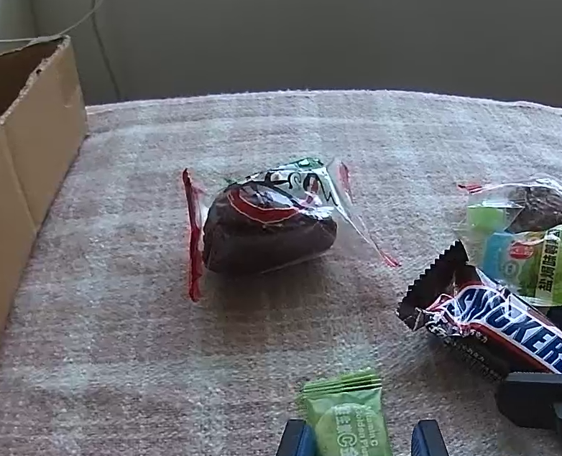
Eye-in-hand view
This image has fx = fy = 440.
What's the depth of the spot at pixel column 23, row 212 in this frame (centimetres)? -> Somewhere near 16.9 cm.
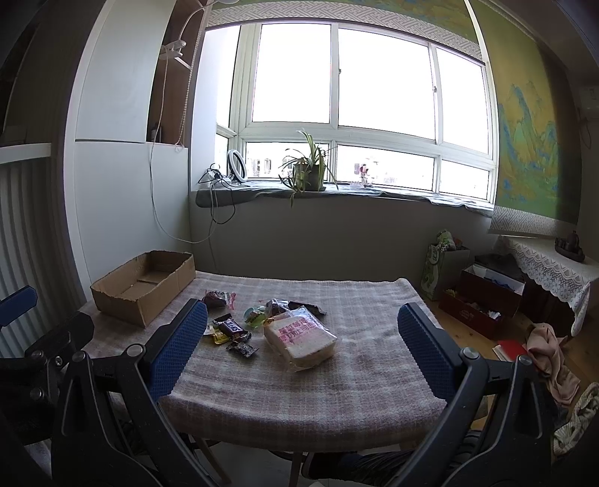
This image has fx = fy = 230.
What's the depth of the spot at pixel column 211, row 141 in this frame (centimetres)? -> Somewhere near 111.7 cm.
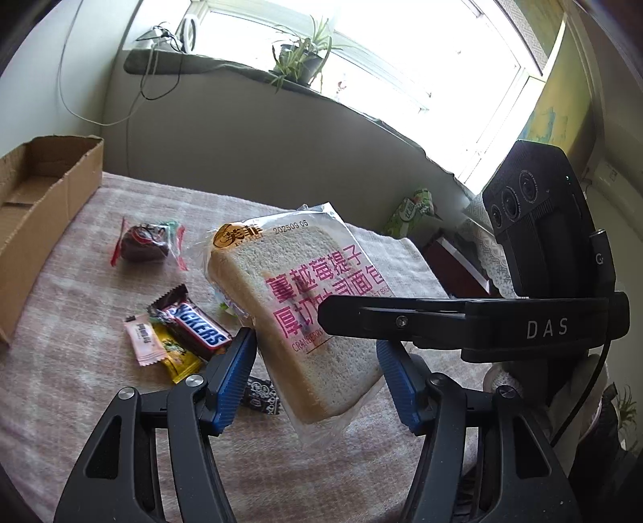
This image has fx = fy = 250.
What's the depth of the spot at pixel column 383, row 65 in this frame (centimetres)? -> Somewhere near 112.6 cm.
